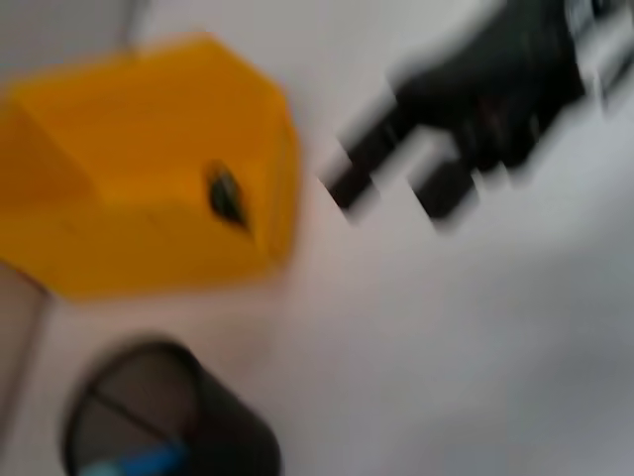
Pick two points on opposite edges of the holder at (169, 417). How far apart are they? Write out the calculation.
Real size ~ 9.4 cm
Opposite edges: (71, 406), (248, 406)
Apparent size = 248 - 71 = 177 px
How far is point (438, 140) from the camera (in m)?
0.469
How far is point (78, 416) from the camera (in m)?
0.322
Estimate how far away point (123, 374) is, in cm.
33.8
